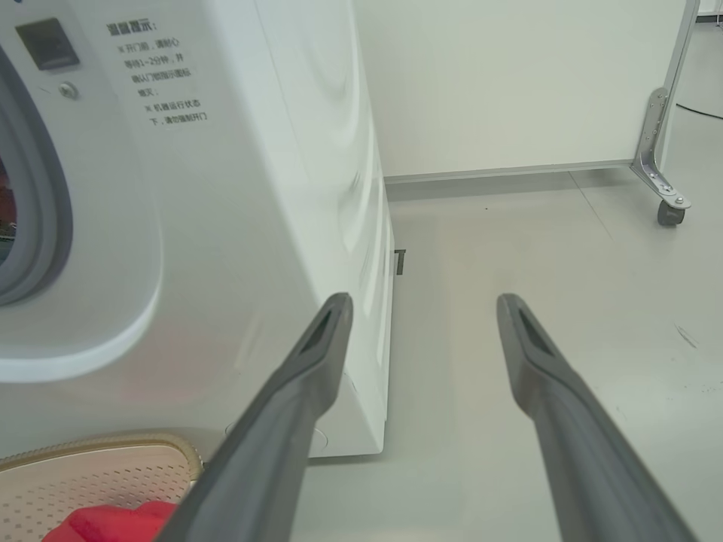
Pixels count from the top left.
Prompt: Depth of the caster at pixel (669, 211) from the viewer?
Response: about 64.6 centimetres

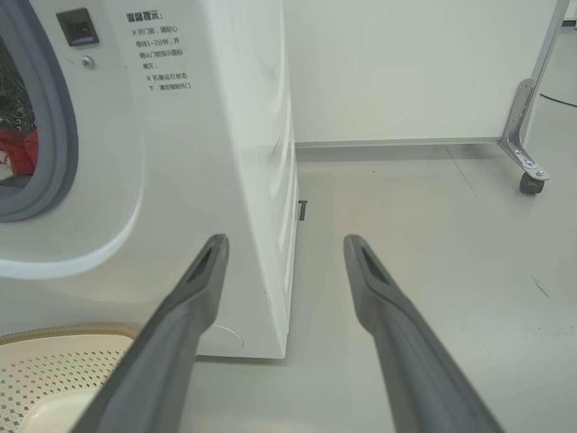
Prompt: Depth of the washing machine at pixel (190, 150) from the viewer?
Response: about 20.9 centimetres

